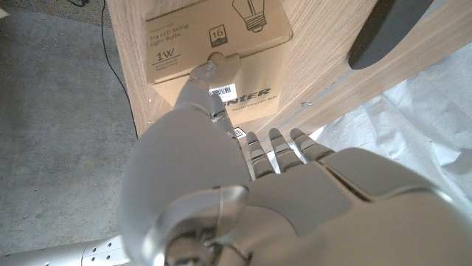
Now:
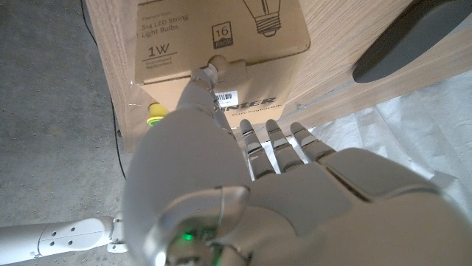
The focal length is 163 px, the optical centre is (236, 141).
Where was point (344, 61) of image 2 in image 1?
[337, 52]
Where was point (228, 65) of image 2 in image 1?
[224, 59]
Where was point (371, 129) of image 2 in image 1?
[382, 117]
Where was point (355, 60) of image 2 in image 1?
[348, 48]
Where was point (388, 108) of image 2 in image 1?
[396, 93]
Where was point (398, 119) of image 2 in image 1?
[409, 102]
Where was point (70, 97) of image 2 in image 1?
[96, 129]
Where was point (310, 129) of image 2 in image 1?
[319, 129]
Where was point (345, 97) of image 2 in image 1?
[348, 89]
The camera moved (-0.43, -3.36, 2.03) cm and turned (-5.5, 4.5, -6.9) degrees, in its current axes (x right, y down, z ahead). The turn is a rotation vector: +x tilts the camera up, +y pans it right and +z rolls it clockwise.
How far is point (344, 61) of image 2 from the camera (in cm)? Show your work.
In image 1: (337, 52)
Lens distortion: small, but non-square pixels can throw off triangulation
Depth by eye ≈ 29.6 cm
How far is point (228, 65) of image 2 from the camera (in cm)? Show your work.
In image 1: (224, 59)
Lens distortion: small, but non-square pixels can throw off triangulation
Depth by eye ≈ 12.7 cm
